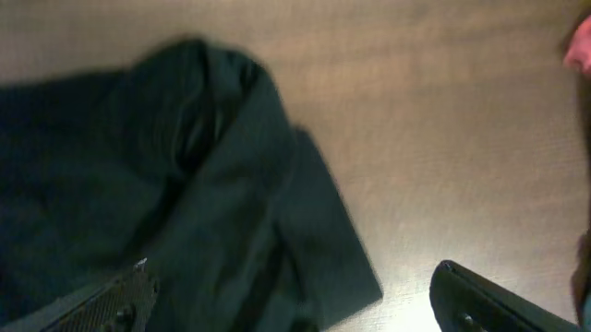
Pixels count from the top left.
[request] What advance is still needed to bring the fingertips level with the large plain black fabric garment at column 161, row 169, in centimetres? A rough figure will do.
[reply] 17 centimetres
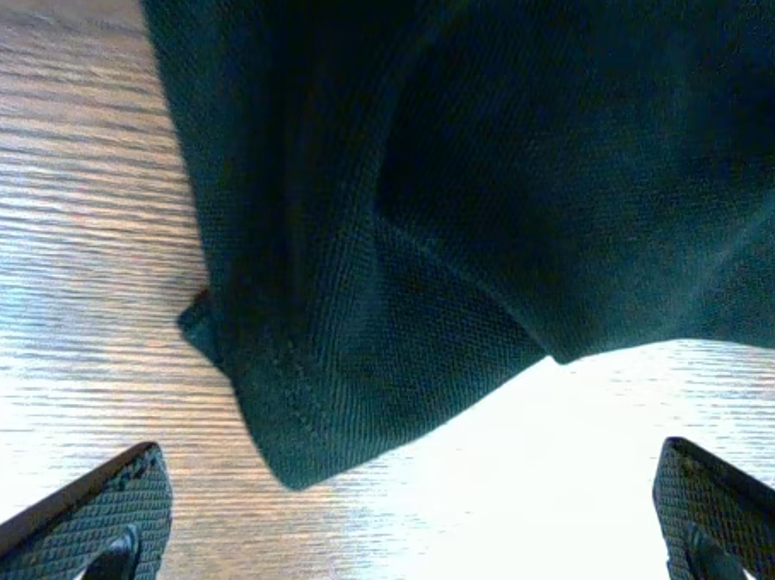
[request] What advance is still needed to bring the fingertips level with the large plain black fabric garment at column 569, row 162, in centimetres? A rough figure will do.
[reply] 3 centimetres
